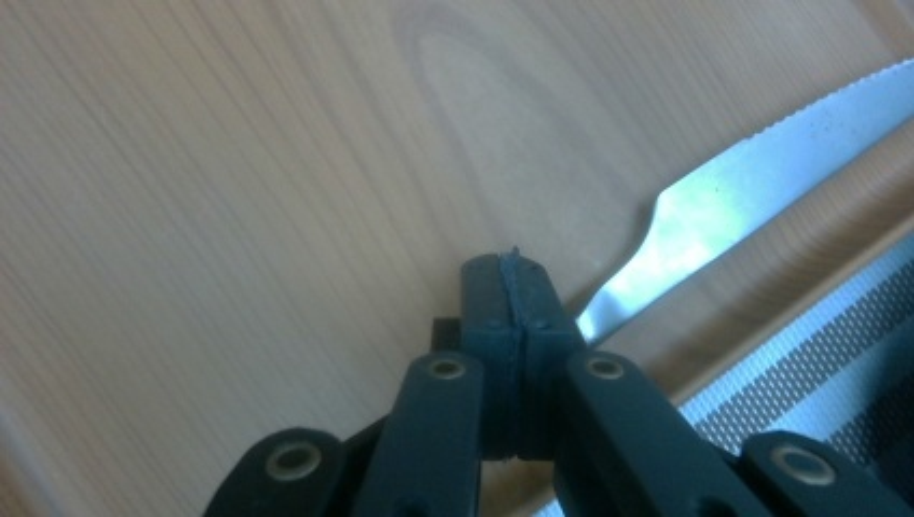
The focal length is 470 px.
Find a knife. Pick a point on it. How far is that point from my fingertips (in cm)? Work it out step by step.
Where the fingertips would meet: pixel (492, 294), depth ≈ 11.2 cm
Knife: pixel (755, 179), depth ≈ 11.6 cm
Ahead = object depth - fingertip depth = 11.6 - 11.2 = 0.4 cm
Right of the fingertips ≈ 6.6 cm
Down from the fingertips ≈ -2.8 cm
Total distance = √(ahead² + right² + down²) = √(0.4² + 6.6² + (-2.8)²) = 7.2 cm
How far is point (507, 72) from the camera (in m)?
0.121
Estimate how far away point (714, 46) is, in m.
0.124
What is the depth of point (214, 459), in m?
0.111
